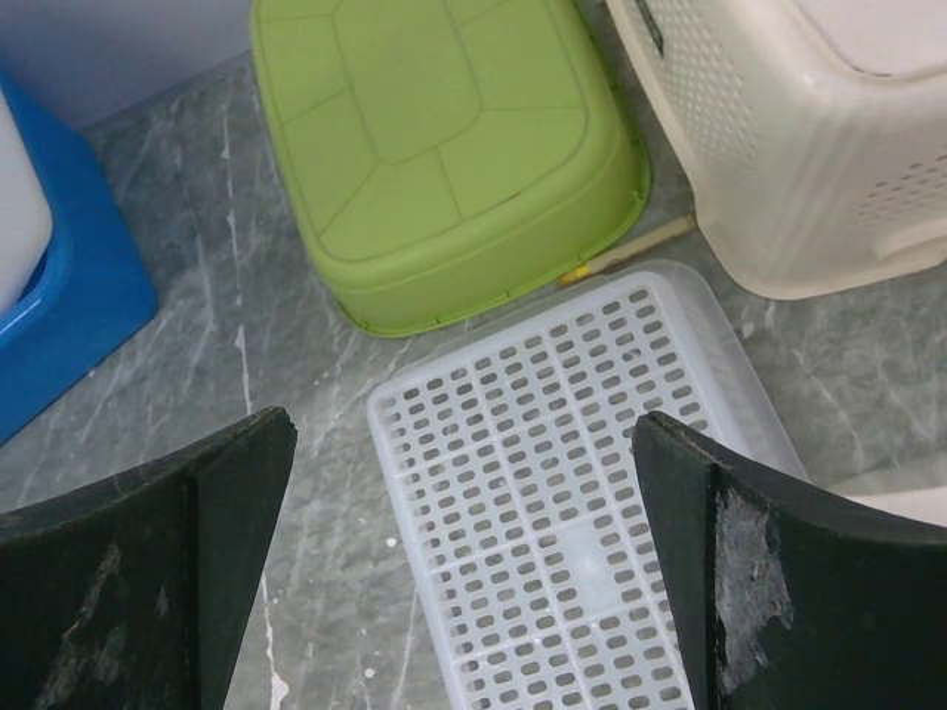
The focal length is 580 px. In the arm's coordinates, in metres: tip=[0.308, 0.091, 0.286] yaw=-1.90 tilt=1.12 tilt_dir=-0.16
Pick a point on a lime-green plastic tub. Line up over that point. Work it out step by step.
Lime-green plastic tub: at (462, 156)
Where the gripper would land: (584, 448)
Offset right in the picture ≈ -0.080 m
Offset up in the picture ≈ 0.198 m
Picture right, in the arm's axes = (cos(yaw), sin(yaw)) = (cos(-1.90), sin(-1.90)) = (-0.323, -0.946)
Picture up, in the arm's axes = (-sin(yaw), cos(yaw)) = (0.946, -0.323)
Move = offset right × picture right + offset up × picture up = -0.080 × (-0.323, -0.946) + 0.198 × (0.946, -0.323) = (0.213, 0.012) m
Target = tip + move = (0.308, 0.091) + (0.213, 0.012) = (0.521, 0.103) m
Length of the move = √(0.213² + 0.012²) = 0.213 m
Already lined up (within 0.02 m)? 0.213 ≥ 0.02, so no
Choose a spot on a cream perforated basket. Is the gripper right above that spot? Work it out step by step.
Cream perforated basket: at (801, 110)
Where the gripper would land: (584, 448)
Offset right in the picture ≈ 0.104 m
Offset up in the picture ≈ 0.131 m
Picture right, in the arm's axes = (cos(yaw), sin(yaw)) = (cos(-1.90), sin(-1.90)) = (-0.323, -0.946)
Picture up, in the arm's axes = (-sin(yaw), cos(yaw)) = (0.946, -0.323)
Move = offset right × picture right + offset up × picture up = 0.104 × (-0.323, -0.946) + 0.131 × (0.946, -0.323) = (0.090, -0.141) m
Target = tip + move = (0.308, 0.091) + (0.090, -0.141) = (0.398, -0.050) m
Length of the move = √(0.090² + (-0.141)²) = 0.167 m
Lined up (within 0.02 m)? 0.167 ≥ 0.02, so no
